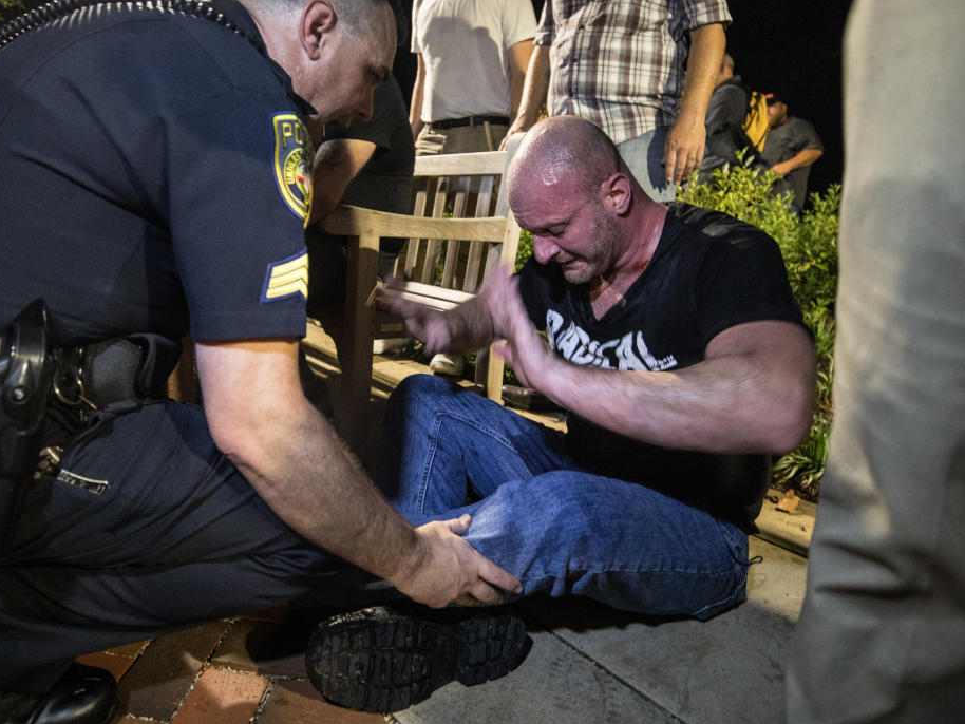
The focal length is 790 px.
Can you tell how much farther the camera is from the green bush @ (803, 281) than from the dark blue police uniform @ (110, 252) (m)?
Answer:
1.091 metres
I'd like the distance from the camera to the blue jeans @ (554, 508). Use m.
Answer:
0.944 metres
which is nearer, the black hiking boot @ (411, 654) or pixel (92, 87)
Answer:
pixel (92, 87)
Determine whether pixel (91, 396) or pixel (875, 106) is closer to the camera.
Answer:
pixel (875, 106)
